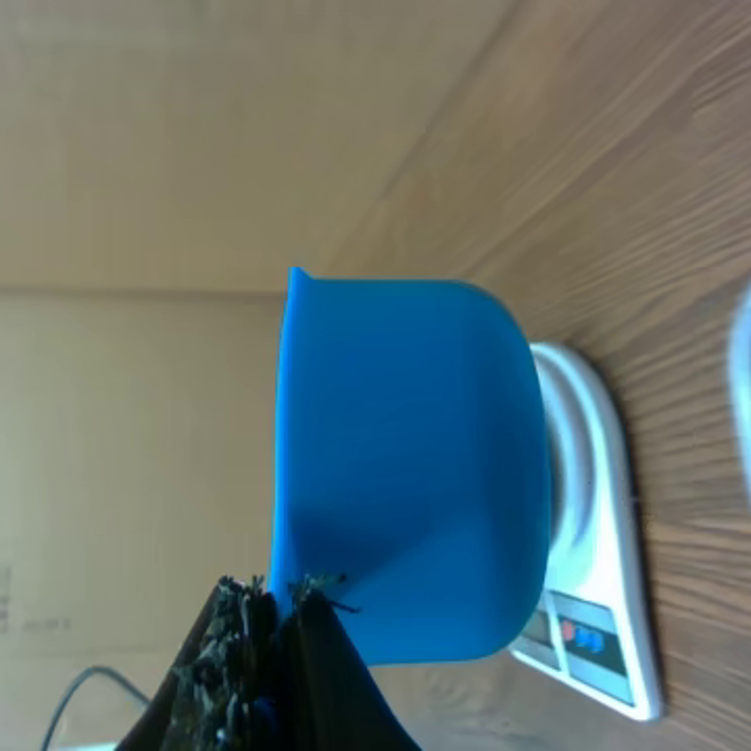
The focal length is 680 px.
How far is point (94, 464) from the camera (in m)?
1.13
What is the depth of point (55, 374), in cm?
111.2
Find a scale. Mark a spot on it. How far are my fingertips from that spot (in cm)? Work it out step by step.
Where the fingertips would meet: at (284, 621), depth: about 9.5 cm
Scale: at (587, 639), depth: about 40.6 cm
Forward = object depth - fingertip depth = 40.6 - 9.5 = 31.1 cm
Right of the fingertips: about 18.2 cm
Down from the fingertips: about 12.6 cm
Straight-line distance = sqrt(forward^2 + right^2 + down^2) = sqrt(31.1^2 + 18.2^2 + 12.6^2) = 38.2 cm
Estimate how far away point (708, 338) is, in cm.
33.0
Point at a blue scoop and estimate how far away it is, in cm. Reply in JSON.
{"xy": [409, 455], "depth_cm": 10.2}
